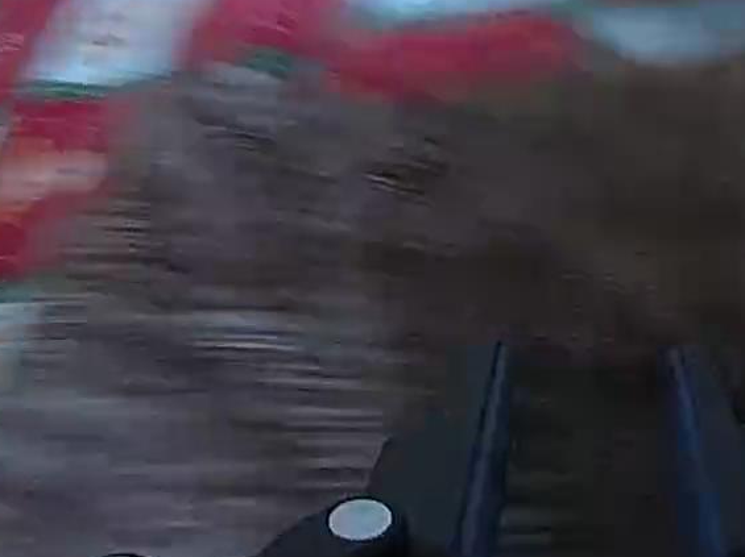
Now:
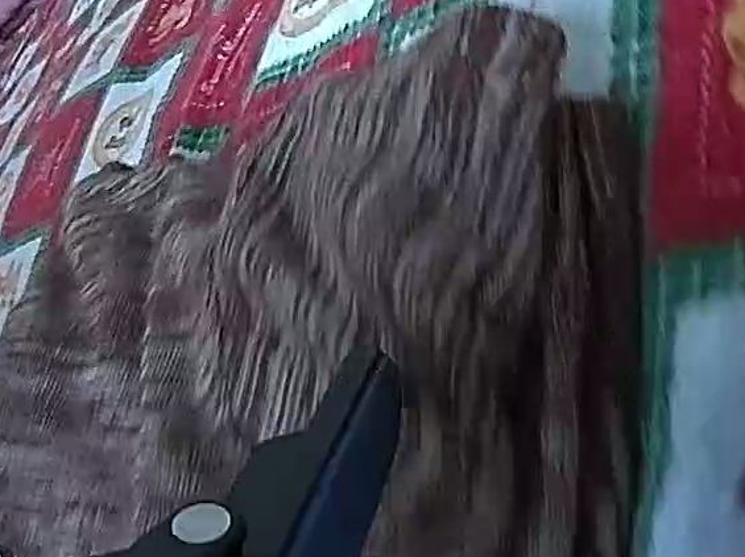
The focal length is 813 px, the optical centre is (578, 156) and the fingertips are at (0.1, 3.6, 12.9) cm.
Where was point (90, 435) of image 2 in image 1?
[245, 398]
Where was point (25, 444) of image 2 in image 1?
[151, 400]
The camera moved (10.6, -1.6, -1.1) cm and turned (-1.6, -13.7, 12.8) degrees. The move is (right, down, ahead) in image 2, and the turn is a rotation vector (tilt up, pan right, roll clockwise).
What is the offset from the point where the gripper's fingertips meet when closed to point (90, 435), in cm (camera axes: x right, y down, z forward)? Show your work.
In image 1: (245, 398)
Lens distortion: too large to triangulate
Depth by eye ≈ 16.7 cm
Right of the camera ≈ -12.2 cm
Down from the camera ≈ 6.9 cm
Offset = (right, down, depth) - fingertips = (-12.2, 6.9, 16.7) - (0.1, 3.6, 12.9) = (-12.3, 3.3, 3.8) cm
Between the fingers? no
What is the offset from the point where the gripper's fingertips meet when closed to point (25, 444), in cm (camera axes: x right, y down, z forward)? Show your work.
In image 1: (151, 400)
Lens distortion: too large to triangulate
Depth by eye ≈ 17.1 cm
Right of the camera ≈ -14.9 cm
Down from the camera ≈ 7.7 cm
Offset = (right, down, depth) - fingertips = (-14.9, 7.7, 17.1) - (0.1, 3.6, 12.9) = (-15.0, 4.1, 4.2) cm
Between the fingers? no
